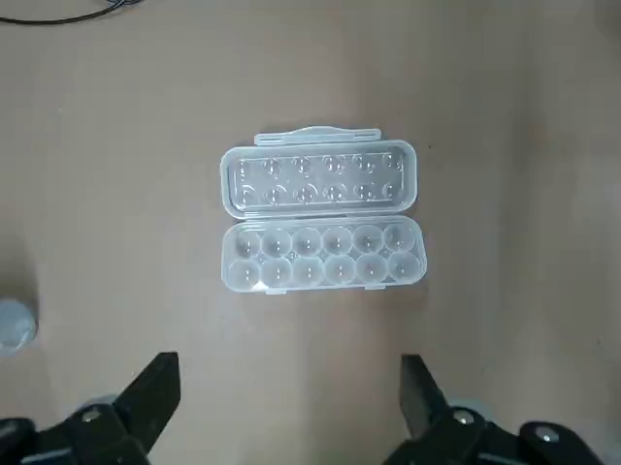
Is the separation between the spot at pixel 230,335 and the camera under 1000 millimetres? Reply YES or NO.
YES
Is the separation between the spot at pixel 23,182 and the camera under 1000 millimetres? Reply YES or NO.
YES
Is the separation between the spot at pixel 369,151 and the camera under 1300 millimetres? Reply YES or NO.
YES
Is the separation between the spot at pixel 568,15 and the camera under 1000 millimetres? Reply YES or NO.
YES
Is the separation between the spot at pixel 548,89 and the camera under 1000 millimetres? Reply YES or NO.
YES
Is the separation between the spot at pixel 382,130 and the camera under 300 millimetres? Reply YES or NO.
NO
